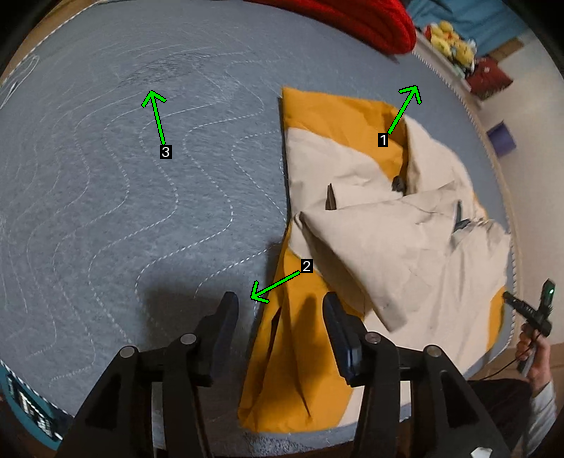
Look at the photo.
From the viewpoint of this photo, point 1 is forty-nine centimetres away.
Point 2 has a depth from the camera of nineteen centimetres.
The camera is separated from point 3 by nineteen centimetres.
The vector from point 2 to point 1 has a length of seventy-nine centimetres.
